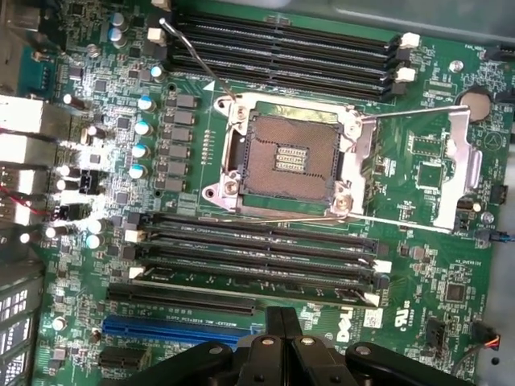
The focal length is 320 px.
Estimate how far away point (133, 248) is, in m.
0.182
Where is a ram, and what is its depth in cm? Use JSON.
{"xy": [250, 287], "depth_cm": 18.2}
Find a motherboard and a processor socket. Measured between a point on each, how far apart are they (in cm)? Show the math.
Motherboard: pixel (418, 153), depth ≈ 20.7 cm
Processor socket: pixel (291, 155), depth ≈ 20.3 cm
Difference in the image plane ≈ 8.4 cm
Depth difference = 20.7 − 20.3 = 0.4 cm
Straight-line distance = √(difference in the image plane² + depth difference²) = √(8.4² + 0.4²) = 8.4 cm
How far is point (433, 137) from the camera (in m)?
0.207
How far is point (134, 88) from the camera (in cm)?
19.7
